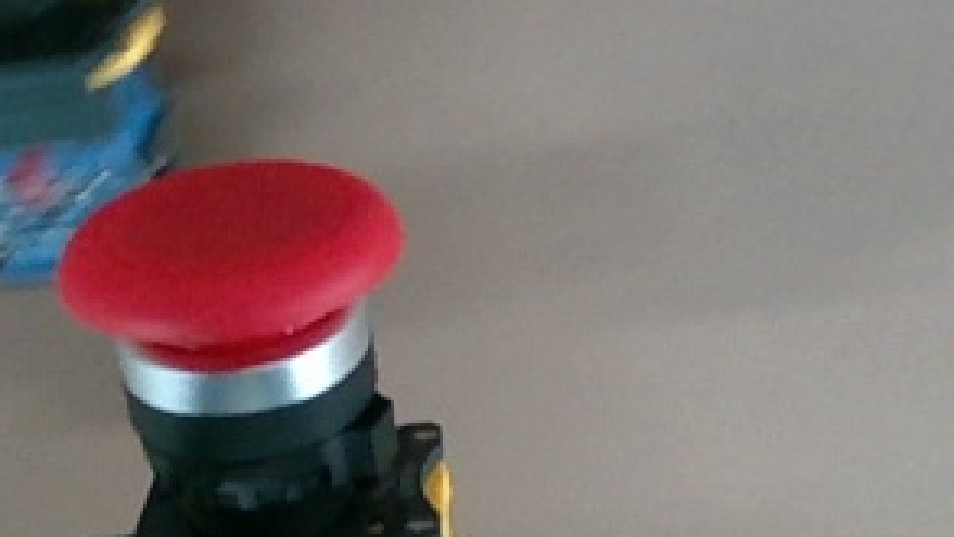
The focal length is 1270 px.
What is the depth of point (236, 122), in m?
0.233
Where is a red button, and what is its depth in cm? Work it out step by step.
Pixel: (229, 268)
Endpoints: (64, 294), (401, 237)
Apparent size = sqrt((401 - 64)**2 + (294 - 237)**2) = 342 px
True size ~ 3.7 cm
Depth = focal length * true size / apparent size = 1270 * 3.7 / 342 = 13.7 cm
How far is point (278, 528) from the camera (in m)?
0.142
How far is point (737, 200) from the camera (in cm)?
23.4
